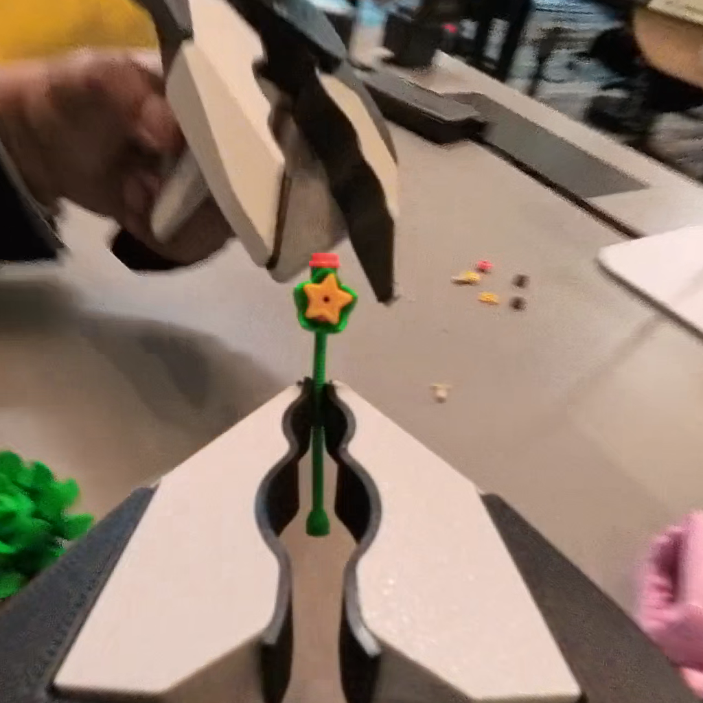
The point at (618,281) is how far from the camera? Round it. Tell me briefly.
Approximately 41 centimeters.

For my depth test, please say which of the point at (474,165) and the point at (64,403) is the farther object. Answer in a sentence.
The point at (474,165) is more distant.

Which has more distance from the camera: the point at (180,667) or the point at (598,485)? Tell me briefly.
the point at (598,485)

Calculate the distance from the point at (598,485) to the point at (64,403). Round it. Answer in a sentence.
It comes to 25 centimeters.

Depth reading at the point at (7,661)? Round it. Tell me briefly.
Somewhere near 6 centimeters.

